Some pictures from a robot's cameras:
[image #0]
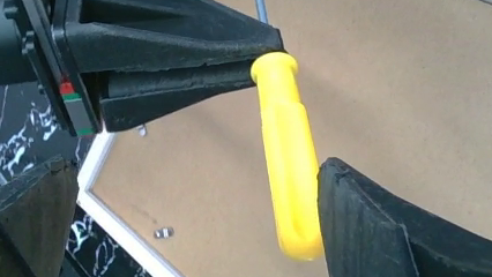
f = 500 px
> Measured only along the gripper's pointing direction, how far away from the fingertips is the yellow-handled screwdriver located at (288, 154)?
1.4 cm
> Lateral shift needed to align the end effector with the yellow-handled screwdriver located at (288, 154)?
Right: 3.1 cm
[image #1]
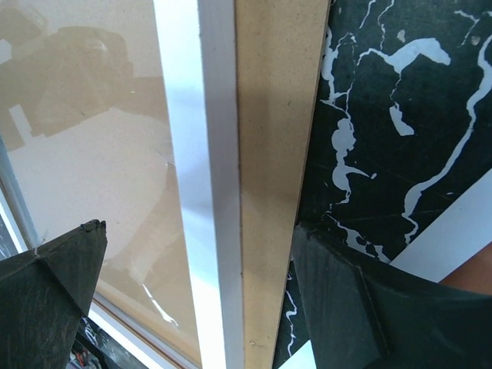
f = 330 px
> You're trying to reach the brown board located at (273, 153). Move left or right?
Right
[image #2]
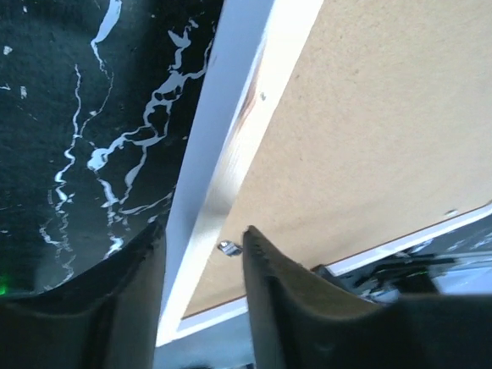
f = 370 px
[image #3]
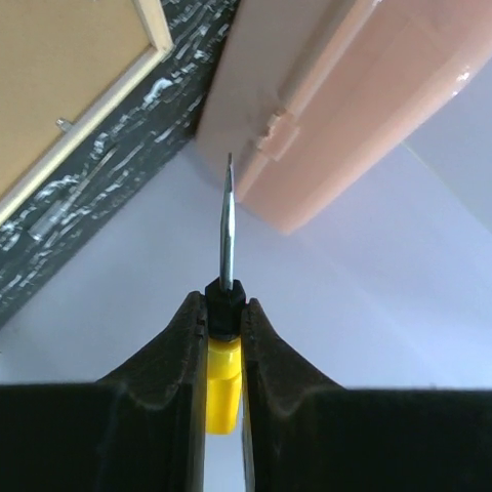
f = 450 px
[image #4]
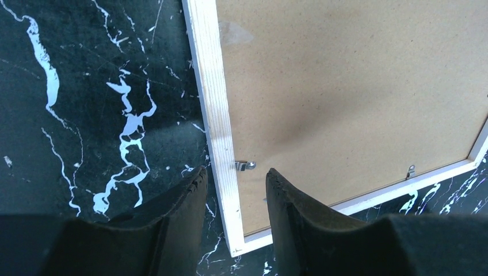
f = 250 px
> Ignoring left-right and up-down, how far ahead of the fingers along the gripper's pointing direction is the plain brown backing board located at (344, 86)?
7.7 cm
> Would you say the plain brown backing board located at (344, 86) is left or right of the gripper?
Right
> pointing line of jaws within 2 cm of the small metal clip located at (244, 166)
No
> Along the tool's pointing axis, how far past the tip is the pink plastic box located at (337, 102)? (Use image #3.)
31.3 cm
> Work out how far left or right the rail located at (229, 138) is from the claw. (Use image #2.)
Right: 0.9 cm
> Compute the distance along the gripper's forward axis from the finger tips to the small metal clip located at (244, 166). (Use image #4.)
3.0 cm
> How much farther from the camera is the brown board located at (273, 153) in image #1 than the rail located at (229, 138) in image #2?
2.6 cm
